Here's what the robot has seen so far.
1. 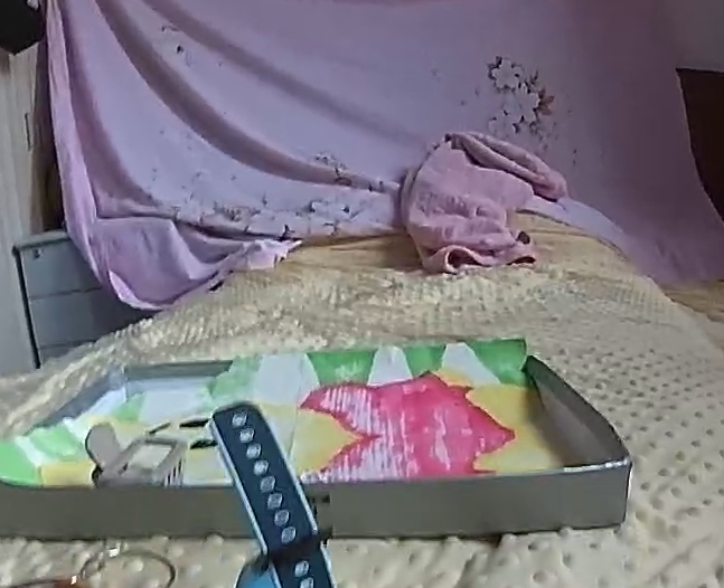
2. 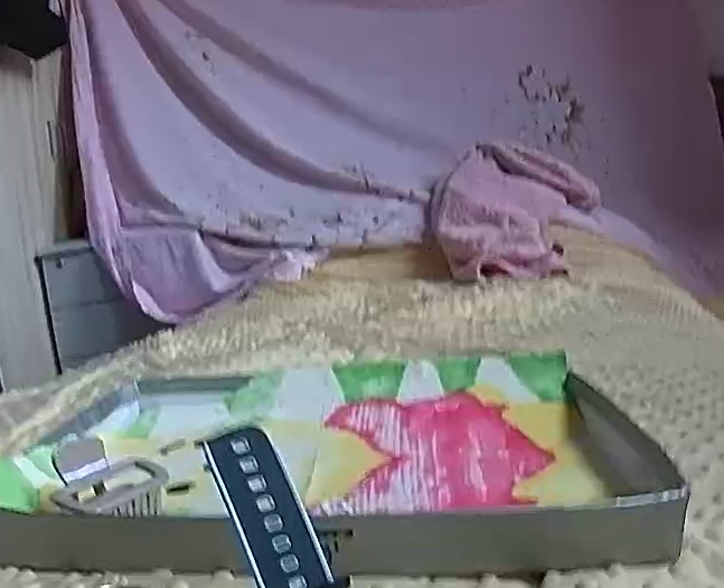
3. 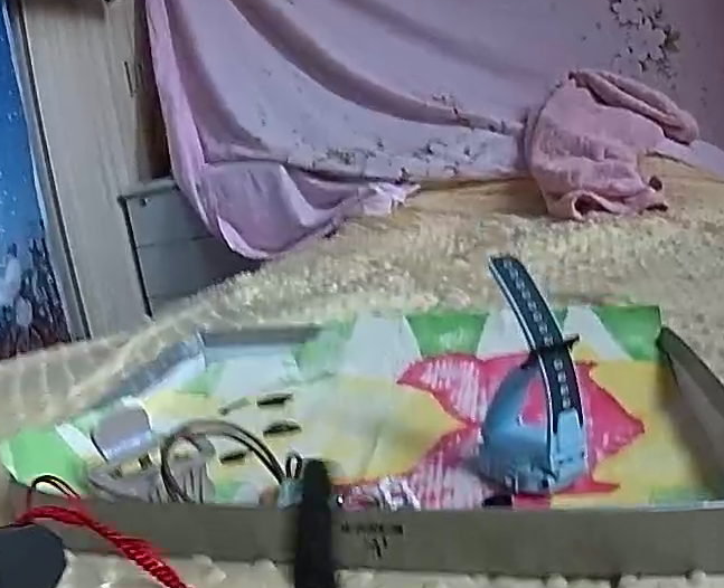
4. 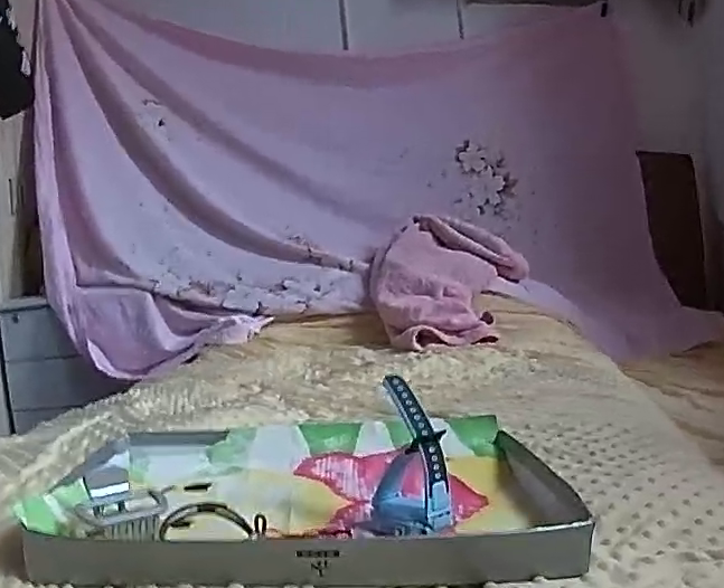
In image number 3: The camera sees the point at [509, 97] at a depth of 149.9 centimetres.
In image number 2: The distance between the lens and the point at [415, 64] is 174.1 centimetres.
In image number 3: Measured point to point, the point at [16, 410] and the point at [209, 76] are 130.2 centimetres apart.
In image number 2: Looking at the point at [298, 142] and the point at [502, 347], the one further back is the point at [298, 142].
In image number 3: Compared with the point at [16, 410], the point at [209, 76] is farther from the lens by 114.5 centimetres.
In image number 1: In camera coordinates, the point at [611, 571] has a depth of 27.1 centimetres.
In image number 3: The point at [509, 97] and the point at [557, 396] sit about 133.0 centimetres from each other.
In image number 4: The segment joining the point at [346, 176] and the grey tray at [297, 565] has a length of 158.9 centimetres.
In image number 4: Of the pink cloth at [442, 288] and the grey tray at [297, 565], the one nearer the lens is the grey tray.
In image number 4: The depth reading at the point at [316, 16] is 194.8 centimetres.
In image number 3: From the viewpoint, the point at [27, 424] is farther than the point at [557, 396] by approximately 12.8 centimetres.
